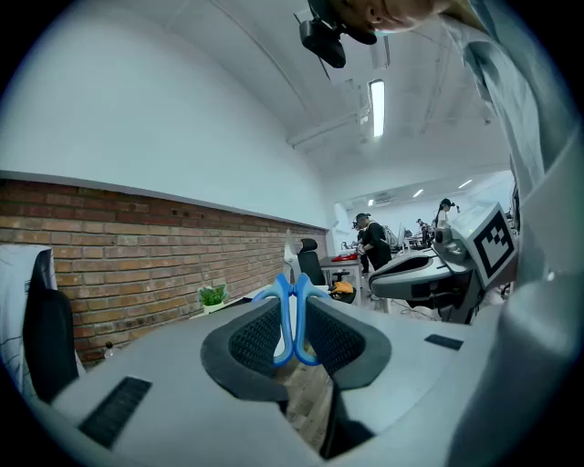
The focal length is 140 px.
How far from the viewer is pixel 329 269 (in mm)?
1988

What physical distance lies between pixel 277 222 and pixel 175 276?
1.246 m

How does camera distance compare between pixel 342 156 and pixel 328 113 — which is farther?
pixel 342 156

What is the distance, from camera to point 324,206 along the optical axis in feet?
11.326

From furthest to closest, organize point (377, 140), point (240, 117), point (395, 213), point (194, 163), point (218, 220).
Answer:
1. point (395, 213)
2. point (377, 140)
3. point (240, 117)
4. point (218, 220)
5. point (194, 163)

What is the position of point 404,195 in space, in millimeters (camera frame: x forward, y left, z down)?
(4534, -4480, -1458)

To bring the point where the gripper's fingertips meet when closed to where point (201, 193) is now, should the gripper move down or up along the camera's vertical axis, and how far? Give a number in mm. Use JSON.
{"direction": "up", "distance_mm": 290}

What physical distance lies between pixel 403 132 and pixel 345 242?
12.485 ft

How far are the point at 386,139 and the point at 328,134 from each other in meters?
1.959

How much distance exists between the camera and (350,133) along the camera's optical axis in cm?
242.8

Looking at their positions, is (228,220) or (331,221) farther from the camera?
(331,221)

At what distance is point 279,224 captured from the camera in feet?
5.705

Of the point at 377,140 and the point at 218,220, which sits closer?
the point at 218,220

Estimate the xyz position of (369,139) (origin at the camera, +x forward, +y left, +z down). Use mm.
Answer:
(2246, -1527, -1875)

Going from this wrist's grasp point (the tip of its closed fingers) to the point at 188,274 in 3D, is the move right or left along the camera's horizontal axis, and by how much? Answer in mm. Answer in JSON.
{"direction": "left", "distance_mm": 663}

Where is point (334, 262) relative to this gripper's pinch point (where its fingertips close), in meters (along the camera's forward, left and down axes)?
(2.152, -0.696, 0.471)

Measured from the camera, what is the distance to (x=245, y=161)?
1.152m

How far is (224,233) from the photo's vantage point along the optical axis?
101.6 cm

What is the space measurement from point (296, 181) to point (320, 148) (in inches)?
63.31

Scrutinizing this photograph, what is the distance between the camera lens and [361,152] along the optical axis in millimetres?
3063

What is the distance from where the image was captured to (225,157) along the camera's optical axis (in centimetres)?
94.2

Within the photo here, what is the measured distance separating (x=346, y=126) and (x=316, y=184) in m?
1.478

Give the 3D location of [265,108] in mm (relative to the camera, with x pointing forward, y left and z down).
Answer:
(1642, 431, -1888)

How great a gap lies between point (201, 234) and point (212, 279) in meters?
0.321

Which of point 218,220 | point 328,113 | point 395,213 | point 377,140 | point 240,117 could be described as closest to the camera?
point 218,220

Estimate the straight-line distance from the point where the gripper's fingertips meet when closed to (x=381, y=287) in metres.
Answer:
0.108

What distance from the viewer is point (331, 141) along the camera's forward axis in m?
2.699
